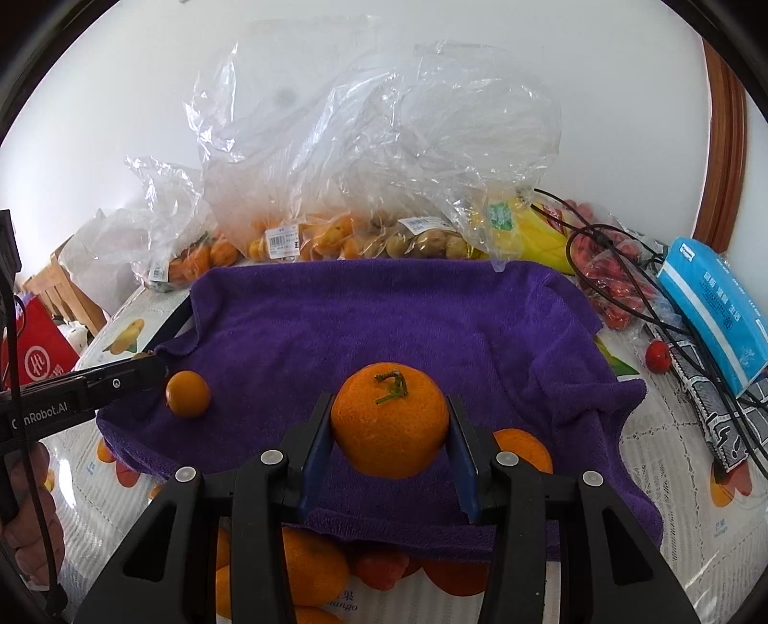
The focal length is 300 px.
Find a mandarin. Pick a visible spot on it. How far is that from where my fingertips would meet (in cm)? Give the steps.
Where the fingertips would meet: at (391, 408), depth ≈ 12.9 cm
Mandarin: at (390, 425), depth ≈ 8.9 cm
Ahead = object depth - fingertip depth = 8.9 - 12.9 = -4.0 cm
Right of the fingertips ≈ -0.1 cm
Down from the fingertips ≈ -0.6 cm
Total distance = √(ahead² + right² + down²) = √((-4.0)² + (-0.1)² + (-0.6)²) = 4.0 cm
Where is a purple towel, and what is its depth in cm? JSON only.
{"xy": [384, 316], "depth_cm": 23.9}
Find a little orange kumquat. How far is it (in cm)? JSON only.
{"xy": [187, 393], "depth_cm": 16.2}
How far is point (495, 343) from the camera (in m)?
0.20
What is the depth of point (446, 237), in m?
0.28
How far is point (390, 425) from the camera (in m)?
0.09
